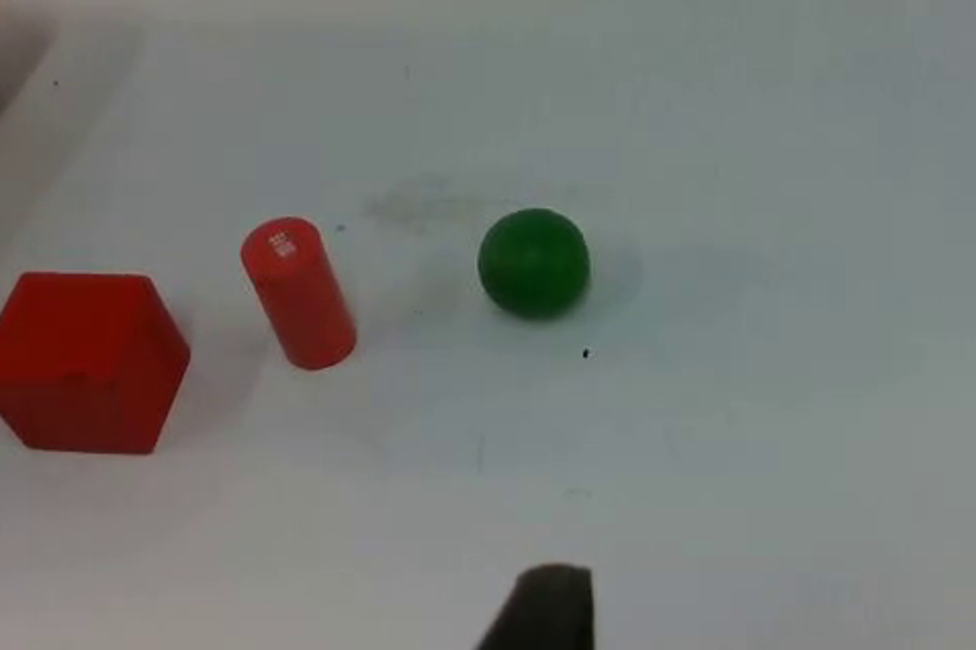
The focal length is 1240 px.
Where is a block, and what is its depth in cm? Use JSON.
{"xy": [91, 354], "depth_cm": 43.6}
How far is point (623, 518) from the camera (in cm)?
43.9
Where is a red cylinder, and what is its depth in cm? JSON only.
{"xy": [283, 256], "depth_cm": 44.9}
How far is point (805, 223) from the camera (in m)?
0.529
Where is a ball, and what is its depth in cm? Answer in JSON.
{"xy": [533, 262], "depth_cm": 47.8}
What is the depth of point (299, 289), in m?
0.454
